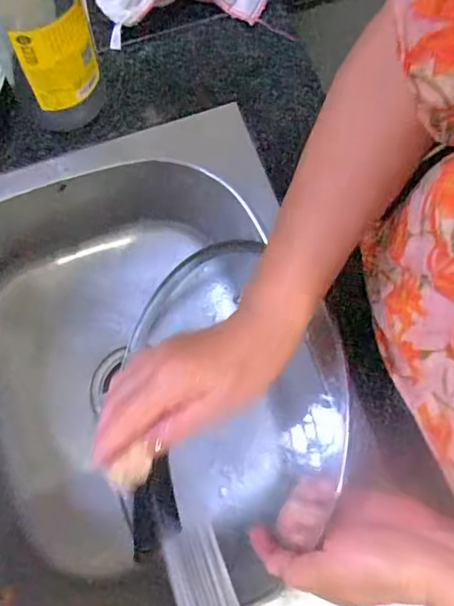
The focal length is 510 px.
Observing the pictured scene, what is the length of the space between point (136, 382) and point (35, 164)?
275 millimetres

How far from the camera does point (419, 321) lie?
0.362m

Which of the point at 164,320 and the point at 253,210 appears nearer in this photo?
the point at 253,210

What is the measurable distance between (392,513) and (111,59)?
474 mm

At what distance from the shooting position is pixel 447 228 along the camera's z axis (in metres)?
0.282

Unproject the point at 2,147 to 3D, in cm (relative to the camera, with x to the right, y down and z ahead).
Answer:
(-22.1, -15.3, 47.3)

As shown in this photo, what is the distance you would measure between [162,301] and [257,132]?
0.790ft

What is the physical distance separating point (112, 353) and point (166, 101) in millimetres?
310

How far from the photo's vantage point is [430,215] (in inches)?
11.90

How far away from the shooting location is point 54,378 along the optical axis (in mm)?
613

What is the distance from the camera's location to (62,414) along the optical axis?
0.611 m

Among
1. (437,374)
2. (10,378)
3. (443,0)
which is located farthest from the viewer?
(10,378)

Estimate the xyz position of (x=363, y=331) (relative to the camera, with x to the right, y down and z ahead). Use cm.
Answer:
(12.5, 2.6, 48.1)

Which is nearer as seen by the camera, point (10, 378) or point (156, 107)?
point (156, 107)

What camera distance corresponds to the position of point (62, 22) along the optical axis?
0.354 metres

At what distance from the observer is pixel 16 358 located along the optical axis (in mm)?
593

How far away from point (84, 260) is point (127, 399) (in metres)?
0.325

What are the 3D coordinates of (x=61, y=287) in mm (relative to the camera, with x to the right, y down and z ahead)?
(-204, -20, 609)

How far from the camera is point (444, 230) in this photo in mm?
286

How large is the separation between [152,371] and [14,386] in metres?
0.337

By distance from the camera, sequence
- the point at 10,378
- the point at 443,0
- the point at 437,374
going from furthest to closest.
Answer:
the point at 10,378 > the point at 437,374 > the point at 443,0

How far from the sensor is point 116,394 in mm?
342
